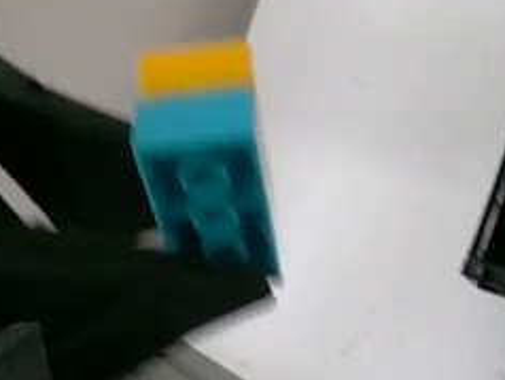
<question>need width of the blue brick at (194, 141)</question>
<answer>3.1 centimeters</answer>
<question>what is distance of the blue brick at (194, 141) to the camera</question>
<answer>21.0 centimeters</answer>
